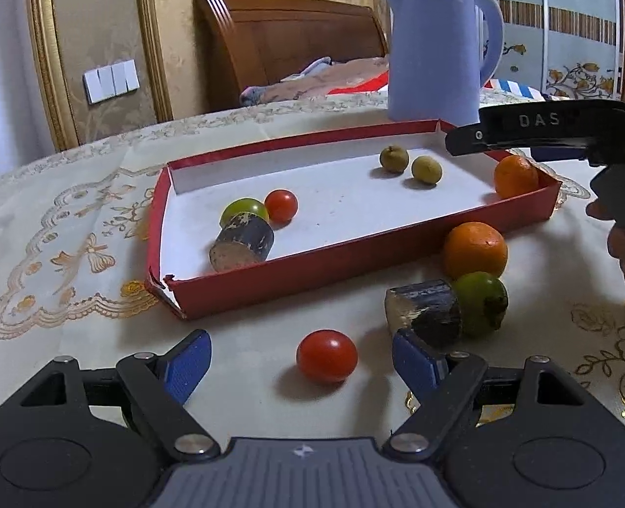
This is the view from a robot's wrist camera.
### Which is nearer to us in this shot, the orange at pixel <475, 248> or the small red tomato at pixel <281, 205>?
The orange, by the look of it.

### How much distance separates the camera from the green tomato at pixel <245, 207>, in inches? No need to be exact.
Estimated at 10 in.

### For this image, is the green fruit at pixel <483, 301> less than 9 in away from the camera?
Yes.

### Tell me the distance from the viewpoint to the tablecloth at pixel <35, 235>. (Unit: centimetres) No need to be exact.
It's 31 cm away.

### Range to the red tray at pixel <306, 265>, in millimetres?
The camera is 204 mm from the red tray at pixel <306, 265>.

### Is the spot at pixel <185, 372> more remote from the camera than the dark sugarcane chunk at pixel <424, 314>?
No.

